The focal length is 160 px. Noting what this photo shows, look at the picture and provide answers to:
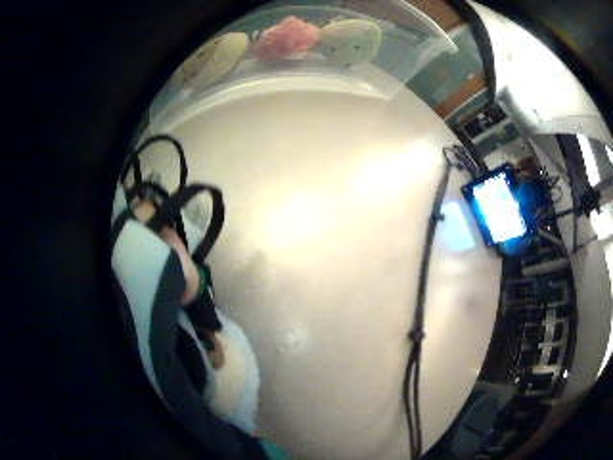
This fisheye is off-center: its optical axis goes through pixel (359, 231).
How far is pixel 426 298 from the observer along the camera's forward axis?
0.138 metres

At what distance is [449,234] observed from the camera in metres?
0.188

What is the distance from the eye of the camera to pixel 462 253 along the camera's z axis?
0.192 metres

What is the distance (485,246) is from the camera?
242 mm

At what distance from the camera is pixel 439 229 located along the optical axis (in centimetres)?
18.0

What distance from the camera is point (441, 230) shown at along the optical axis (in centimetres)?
18.1

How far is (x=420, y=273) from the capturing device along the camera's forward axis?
143 mm

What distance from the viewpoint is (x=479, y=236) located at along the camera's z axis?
0.237 meters
